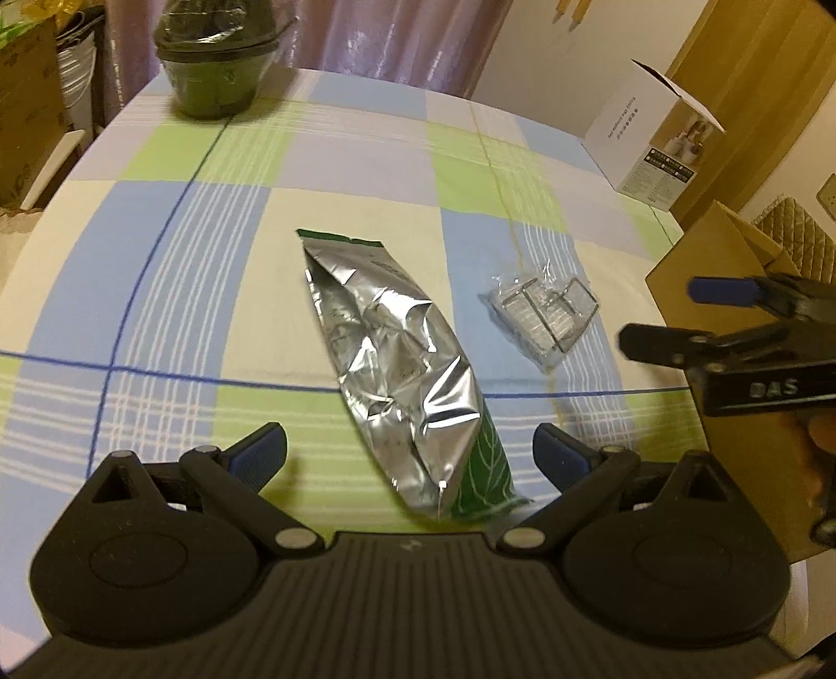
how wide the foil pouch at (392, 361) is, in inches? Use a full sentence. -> In reality, the foil pouch at (392, 361) is 2.7 inches wide.
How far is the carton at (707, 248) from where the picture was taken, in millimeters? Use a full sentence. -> The camera is separated from the carton at (707, 248) by 293 millimeters.
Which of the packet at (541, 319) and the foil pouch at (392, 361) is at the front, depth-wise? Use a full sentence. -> For the packet at (541, 319) versus the foil pouch at (392, 361), closer to the camera is the foil pouch.
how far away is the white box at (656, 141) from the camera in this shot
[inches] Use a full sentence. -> The white box at (656, 141) sits 16.0 inches from the camera.
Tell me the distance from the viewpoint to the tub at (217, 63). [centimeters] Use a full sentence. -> The distance between the lens and the tub at (217, 63) is 25.9 centimeters.
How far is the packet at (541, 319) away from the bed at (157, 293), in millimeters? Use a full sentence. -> The distance from the packet at (541, 319) to the bed at (157, 293) is 263 millimeters.
